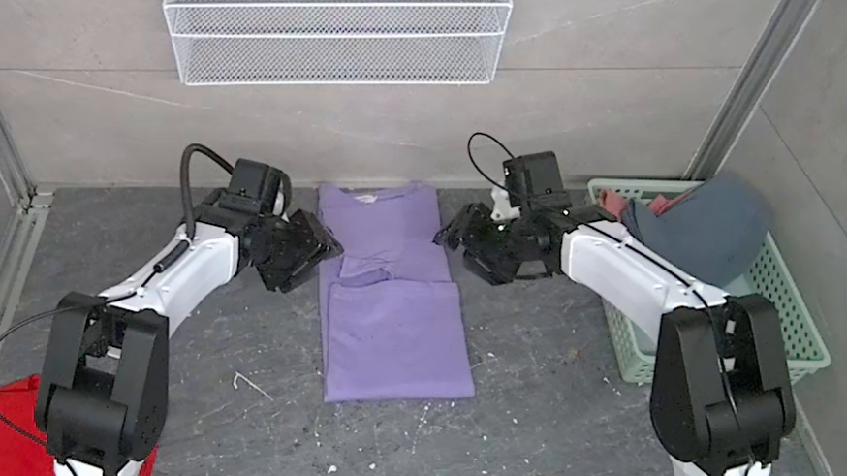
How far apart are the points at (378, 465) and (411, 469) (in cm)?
4.3
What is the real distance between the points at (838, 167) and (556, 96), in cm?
38.9
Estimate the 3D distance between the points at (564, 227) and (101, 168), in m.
0.819
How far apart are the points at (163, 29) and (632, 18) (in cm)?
66.3
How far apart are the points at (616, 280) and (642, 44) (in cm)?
54.4
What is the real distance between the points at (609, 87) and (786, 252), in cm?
35.5
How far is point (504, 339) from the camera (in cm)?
103.7
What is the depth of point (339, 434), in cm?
94.5
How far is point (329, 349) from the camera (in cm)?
101.0
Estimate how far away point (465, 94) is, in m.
1.124
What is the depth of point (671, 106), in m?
1.139
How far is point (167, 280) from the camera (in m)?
0.639
